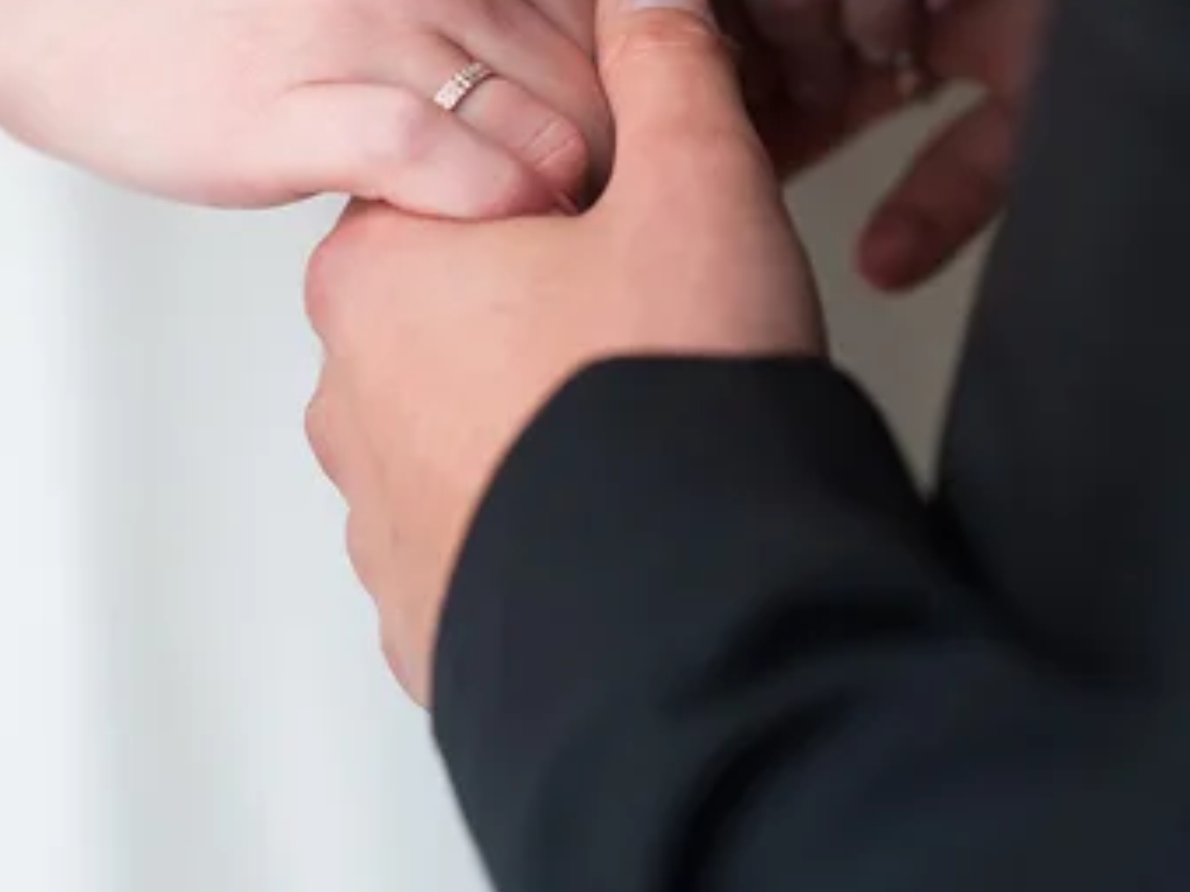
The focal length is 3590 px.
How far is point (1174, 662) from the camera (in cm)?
69.0
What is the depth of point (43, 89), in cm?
97.8
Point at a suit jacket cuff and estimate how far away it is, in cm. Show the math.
Location: (649, 547)
Edges: (435, 715), (855, 390)
Size in pixels = sqrt((855 - 435)^2 + (715 - 390)^2) = 531 px
True size ≈ 11.0 cm
Depth = focal length * true size / size in pixels = 3590 * 11.0 / 531 = 74.4 cm
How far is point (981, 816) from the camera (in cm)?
67.7
